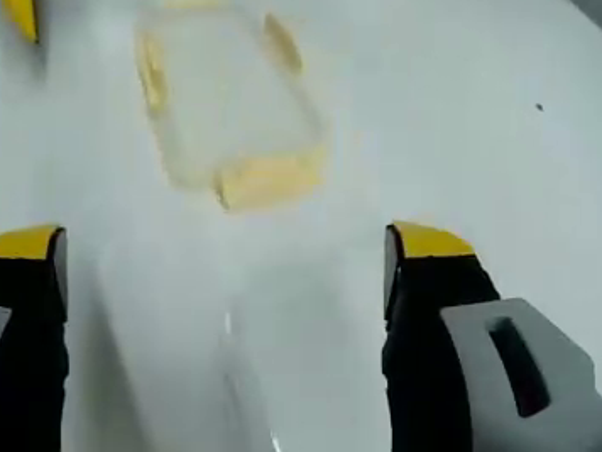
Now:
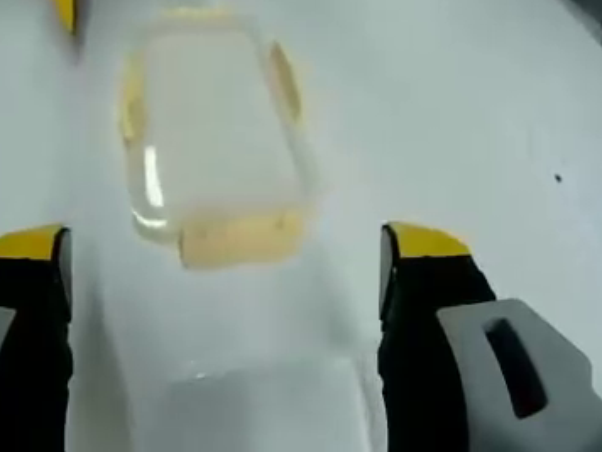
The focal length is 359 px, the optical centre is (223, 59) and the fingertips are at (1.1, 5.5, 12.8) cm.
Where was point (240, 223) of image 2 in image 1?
[268, 162]
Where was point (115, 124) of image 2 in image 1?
[137, 94]
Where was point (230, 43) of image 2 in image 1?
[225, 22]
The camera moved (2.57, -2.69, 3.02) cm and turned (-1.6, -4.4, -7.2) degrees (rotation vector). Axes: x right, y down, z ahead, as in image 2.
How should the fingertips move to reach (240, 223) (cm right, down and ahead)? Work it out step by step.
Same point in image 1: (268, 162)
Lens distortion: too large to triangulate
Depth ~ 17.6 cm
Right of the camera ~ 0.9 cm
Down from the camera ~ 8.7 cm
From the fingertips = (right, down, depth) - fingertips = (0.9, 8.7, 17.6) - (1.1, 5.5, 12.8) = (-0.2, 3.2, 4.8) cm
Between the fingers? no
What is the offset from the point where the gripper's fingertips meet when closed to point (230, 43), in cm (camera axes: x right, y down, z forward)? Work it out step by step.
Same point in image 1: (225, 22)
Lens distortion: small
Corrected for the turn = (225, 22) rotated by (1.6, 4.4, 7.2) degrees = (258, 14)
Shift in y = 14 - 43 = -29 px
Pixels from centre = 14 - 59 = -45 px
Depth = (focal length * move down - pixels from centre * move ahead) / shift = (359 * (-2.69) - (-45) * 3.02) / (-29) = (-965.71 - (-135.9)) / (-29) = -829.81 / (-29) = 28.6 cm
Right of the camera = (x - centre x) * depth / focal length = (230 - 223) * 28.6 / 359 = 0.6 cm
Down from the camera = (y - centre y) * depth / focal length = (43 - 59) * 28.6 / 359 = -1.3 cm
From the fingertips = (right, down, depth) - fingertips = (0.6, -1.3, 28.6) - (1.1, 5.5, 12.8) = (-0.5, -6.8, 15.8) cm
Between the fingers? no
